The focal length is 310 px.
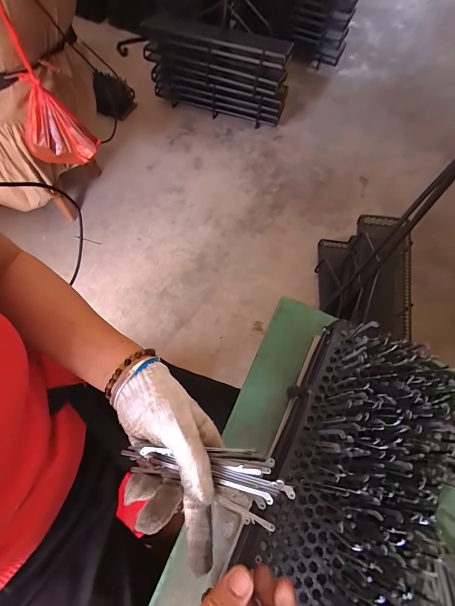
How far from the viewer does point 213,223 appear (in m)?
1.311

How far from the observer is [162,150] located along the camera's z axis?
4.871 feet

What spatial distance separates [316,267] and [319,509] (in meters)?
1.022

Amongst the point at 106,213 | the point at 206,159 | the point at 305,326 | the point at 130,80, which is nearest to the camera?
the point at 305,326

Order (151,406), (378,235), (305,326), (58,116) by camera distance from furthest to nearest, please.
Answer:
(378,235)
(58,116)
(305,326)
(151,406)

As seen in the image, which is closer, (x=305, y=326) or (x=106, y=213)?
(x=305, y=326)

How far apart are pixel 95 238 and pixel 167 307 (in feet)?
1.442

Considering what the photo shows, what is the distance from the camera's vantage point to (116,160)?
1387mm

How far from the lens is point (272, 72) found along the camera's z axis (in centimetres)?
130.7

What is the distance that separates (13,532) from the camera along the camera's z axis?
0.896 ft

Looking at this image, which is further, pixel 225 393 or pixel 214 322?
pixel 214 322

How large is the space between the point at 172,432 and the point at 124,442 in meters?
0.216

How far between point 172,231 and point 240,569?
1.180 metres

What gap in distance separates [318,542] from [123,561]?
0.272m

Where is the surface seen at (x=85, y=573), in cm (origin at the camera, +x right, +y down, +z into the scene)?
(-16.6, 31.4, 34.8)

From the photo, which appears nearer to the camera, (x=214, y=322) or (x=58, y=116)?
(x=58, y=116)

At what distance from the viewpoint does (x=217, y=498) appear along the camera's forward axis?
24.3 centimetres

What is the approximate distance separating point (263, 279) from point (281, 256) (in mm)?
128

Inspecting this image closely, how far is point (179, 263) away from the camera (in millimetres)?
1207

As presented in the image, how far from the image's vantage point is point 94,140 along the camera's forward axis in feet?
2.920

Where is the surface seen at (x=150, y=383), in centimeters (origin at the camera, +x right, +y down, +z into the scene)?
(-6.9, 7.2, 27.4)

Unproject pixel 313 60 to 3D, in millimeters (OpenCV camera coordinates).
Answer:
(469, -1348, 1794)

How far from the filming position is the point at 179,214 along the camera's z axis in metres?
1.320
